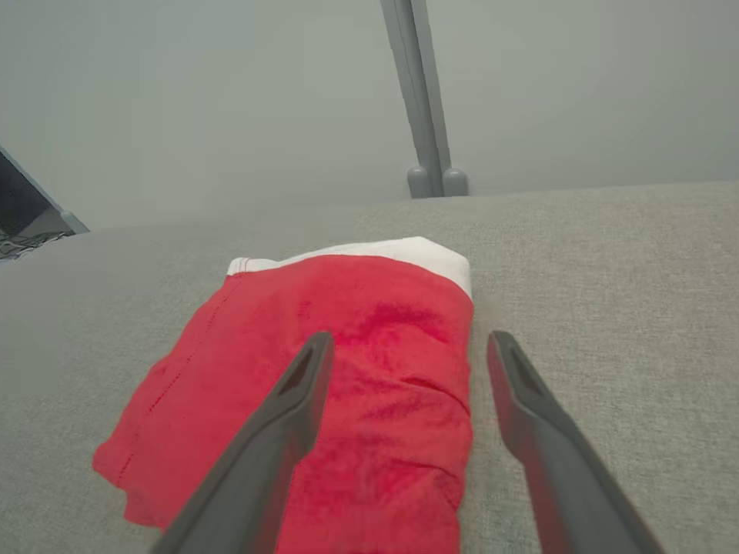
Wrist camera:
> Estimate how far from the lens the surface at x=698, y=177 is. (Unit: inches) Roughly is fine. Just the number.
20
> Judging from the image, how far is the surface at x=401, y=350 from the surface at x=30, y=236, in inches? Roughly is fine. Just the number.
83
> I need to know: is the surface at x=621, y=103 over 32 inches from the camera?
No.
